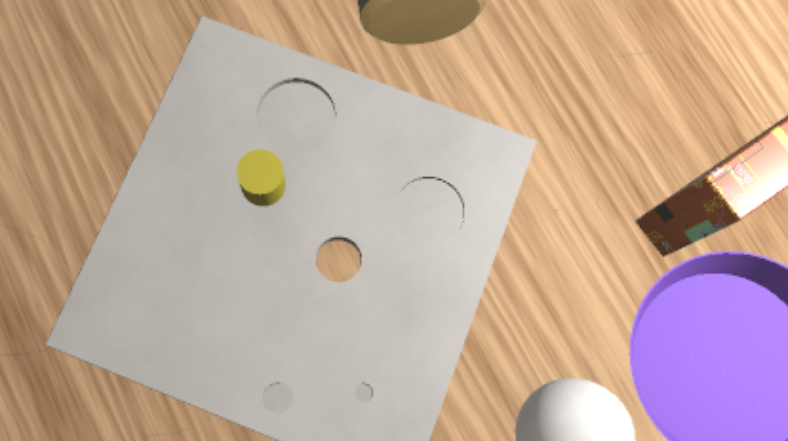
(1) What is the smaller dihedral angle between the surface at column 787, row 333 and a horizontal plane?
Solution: 0 deg.
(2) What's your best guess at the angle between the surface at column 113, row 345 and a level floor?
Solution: 0 deg.
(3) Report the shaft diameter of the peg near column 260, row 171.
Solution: 24mm.
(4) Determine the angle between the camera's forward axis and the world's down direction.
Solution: 15 deg.
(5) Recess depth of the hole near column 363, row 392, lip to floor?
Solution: 8mm.
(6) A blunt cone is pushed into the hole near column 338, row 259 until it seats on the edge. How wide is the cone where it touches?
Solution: 24mm.
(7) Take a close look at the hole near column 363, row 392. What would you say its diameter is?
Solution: 9mm.
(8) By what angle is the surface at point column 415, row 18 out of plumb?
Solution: 0 deg.
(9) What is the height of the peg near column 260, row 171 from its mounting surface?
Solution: 23mm.
